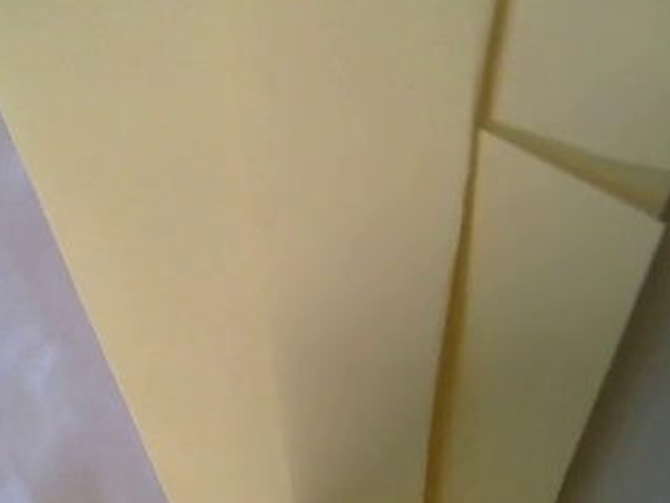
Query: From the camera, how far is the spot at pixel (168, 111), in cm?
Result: 9.6
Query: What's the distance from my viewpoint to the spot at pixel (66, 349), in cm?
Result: 12.4
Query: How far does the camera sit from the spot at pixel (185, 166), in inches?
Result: 3.8
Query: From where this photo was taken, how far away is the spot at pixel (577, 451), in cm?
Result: 6.8
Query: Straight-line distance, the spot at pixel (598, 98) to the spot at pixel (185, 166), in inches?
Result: 1.9
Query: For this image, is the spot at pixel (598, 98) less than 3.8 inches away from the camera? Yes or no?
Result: yes
